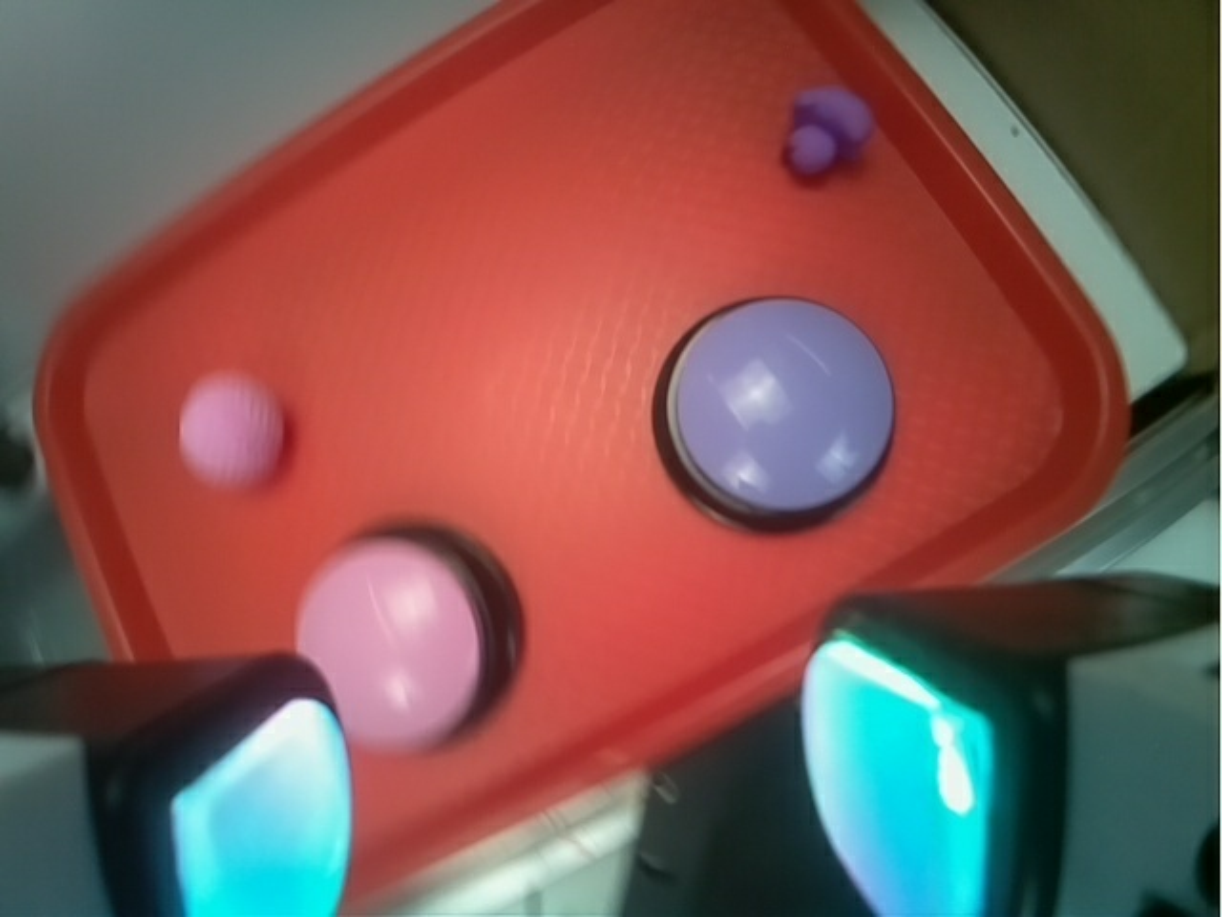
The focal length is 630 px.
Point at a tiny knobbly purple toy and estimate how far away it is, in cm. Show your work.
Pixel: (825, 132)
Edges: (830, 86), (830, 167)
Apparent size = 167 - 86 = 81 px
True size: about 2.9 cm
Distance from the camera = focal length * true size / apparent size = 630 * 2.9 / 81 = 22.6 cm
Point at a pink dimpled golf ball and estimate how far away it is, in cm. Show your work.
Pixel: (231, 430)
Edges: (231, 375), (231, 488)
Apparent size = 488 - 375 = 113 px
True size: about 4.7 cm
Distance from the camera = focal length * true size / apparent size = 630 * 4.7 / 113 = 26.2 cm
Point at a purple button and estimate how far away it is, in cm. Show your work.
Pixel: (779, 407)
Edges: (688, 477), (870, 340)
Apparent size = sqrt((870 - 688)^2 + (477 - 340)^2) = 228 px
True size: about 7.7 cm
Distance from the camera = focal length * true size / apparent size = 630 * 7.7 / 228 = 21.3 cm
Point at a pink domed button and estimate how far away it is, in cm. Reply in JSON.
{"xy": [394, 640], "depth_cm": 22.0}
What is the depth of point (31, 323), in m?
0.30
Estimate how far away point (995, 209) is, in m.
0.23
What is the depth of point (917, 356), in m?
0.24
